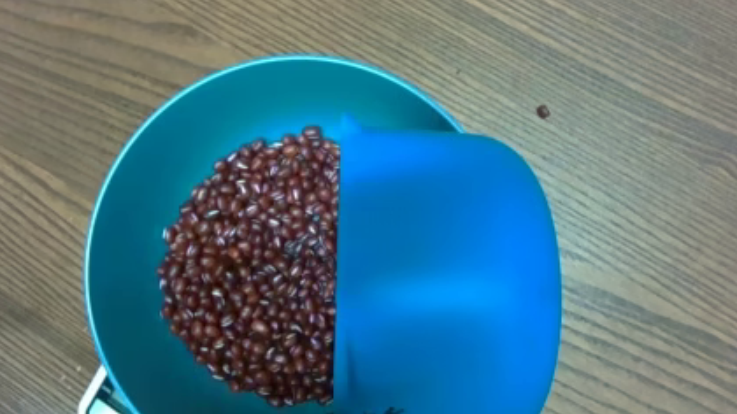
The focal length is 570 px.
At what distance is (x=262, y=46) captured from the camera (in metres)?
0.335

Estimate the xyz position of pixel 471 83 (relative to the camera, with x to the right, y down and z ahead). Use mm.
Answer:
(58, -69, 326)

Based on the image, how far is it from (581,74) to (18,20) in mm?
334

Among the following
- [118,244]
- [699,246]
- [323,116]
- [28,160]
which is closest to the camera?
[118,244]

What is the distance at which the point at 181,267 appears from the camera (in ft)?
0.834

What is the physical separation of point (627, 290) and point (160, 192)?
24.4cm

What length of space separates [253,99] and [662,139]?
0.222 m

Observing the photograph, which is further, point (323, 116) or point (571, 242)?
point (571, 242)

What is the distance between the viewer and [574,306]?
30.6 cm

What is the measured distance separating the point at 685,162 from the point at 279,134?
0.219m

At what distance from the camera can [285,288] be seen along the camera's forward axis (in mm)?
263

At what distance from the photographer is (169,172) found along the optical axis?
0.250 meters

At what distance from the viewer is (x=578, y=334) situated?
11.99 inches

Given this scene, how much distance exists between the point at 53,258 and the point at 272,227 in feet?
0.502

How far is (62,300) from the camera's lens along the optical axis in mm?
322

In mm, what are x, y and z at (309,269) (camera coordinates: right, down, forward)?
(-28, 29, 266)

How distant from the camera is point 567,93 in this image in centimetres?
32.2

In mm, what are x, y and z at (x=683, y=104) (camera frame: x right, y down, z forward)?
(173, -56, 319)

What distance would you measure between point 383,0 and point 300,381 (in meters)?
0.217

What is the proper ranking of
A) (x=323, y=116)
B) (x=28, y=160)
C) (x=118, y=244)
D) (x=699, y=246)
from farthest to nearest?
1. (x=28, y=160)
2. (x=699, y=246)
3. (x=323, y=116)
4. (x=118, y=244)

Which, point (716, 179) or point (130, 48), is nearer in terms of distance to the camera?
point (716, 179)

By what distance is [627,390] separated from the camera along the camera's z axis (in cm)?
30.0

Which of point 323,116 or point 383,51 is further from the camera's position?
point 383,51
